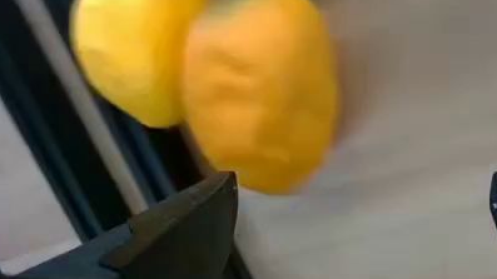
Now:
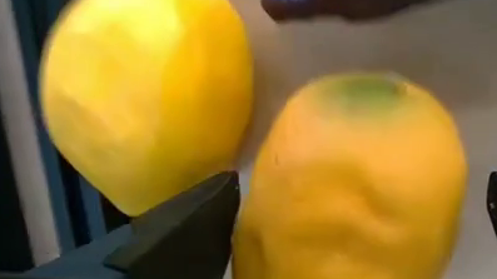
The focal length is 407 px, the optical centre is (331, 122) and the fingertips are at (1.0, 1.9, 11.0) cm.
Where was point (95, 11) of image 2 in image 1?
out of view
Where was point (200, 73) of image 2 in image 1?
[169, 13]
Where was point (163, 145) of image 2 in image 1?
[156, 66]
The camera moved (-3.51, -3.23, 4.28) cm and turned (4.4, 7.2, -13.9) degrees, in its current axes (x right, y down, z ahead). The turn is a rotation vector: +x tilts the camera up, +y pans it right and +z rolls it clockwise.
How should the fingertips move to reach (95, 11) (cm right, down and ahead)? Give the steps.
Match in image 1: out of view, so can't triangulate
Depth by eye ≈ 9.7 cm
Right of the camera = (x − centre x) × depth / focal length = (95 − 331) × 9.7 / 407 = -5.6 cm
Down from the camera = (y − centre y) × depth / focal length = (11 − 122) × 9.7 / 407 = -2.6 cm
From the fingertips = (right, down, depth) − fingertips = (-5.6, -2.6, 9.7) − (1.0, 1.9, 11.0) = (-6.6, -4.5, -1.3) cm
Would closing now pinch that exact spot? no
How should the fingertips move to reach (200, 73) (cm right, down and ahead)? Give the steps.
Match in image 1: (169, 13)
Lens distortion: small
Without the rotation = (169, 13) rotated by (-4.4, -7.2, 13.9) degrees = (140, -2)
Parallax in y = -2 − 73 = -75 px
Pixels from centre = -2 − 122 = -124 px
Depth = (focal length × move down − pixels from centre × move ahead) / parallax = (407 × (-3.23) − (-124) × 4.28) / (-75) = (-1314.61 − (-530.72)) / (-75) = -783.89 / (-75) = 10.5 cm
Right of the camera = (x − centre x) × depth / focal length = (200 − 331) × 10.5 / 407 = -3.4 cm
Down from the camera = (y − centre y) × depth / focal length = (73 − 122) × 10.5 / 407 = -1.3 cm
From the fingertips = (right, down, depth) − fingertips = (-3.4, -1.3, 10.5) − (1.0, 1.9, 11.0) = (-4.4, -3.2, -0.5) cm
Would closing now pinch that exact spot? no
